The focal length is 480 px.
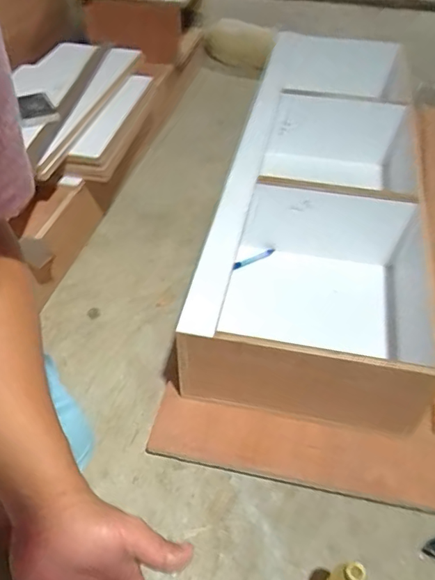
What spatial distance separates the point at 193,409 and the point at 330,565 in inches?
15.86

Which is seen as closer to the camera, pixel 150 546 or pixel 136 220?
pixel 150 546

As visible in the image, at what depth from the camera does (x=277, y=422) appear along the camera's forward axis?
98.6cm

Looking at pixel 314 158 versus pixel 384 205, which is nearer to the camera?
pixel 384 205

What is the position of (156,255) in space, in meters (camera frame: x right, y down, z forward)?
(-0.185, -0.102, 1.466)

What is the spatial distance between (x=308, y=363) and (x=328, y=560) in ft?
1.19

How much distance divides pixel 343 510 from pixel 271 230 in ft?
2.42

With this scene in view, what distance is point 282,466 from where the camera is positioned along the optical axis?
0.93 meters

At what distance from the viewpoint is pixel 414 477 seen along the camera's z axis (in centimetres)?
90.3

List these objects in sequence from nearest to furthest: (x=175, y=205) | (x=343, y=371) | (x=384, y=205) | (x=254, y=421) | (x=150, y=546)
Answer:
(x=150, y=546) → (x=343, y=371) → (x=254, y=421) → (x=384, y=205) → (x=175, y=205)

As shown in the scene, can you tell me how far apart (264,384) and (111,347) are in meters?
0.45

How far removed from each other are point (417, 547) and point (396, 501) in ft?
0.28

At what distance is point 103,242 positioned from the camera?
1.56 meters

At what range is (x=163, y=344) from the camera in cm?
119.2

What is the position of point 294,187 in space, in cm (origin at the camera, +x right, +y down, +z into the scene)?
(19.3, -25.5, 123.7)

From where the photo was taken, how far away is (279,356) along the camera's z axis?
888mm

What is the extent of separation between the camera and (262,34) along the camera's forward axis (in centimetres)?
218.5

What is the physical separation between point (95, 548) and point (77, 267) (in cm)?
126.2

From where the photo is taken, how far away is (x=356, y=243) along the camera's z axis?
1284mm

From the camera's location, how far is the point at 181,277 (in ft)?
4.44

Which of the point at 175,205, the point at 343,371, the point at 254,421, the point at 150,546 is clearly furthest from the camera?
the point at 175,205

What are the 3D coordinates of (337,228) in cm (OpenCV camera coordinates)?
(31.4, -15.9, 127.6)

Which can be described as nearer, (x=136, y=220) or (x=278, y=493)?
(x=278, y=493)
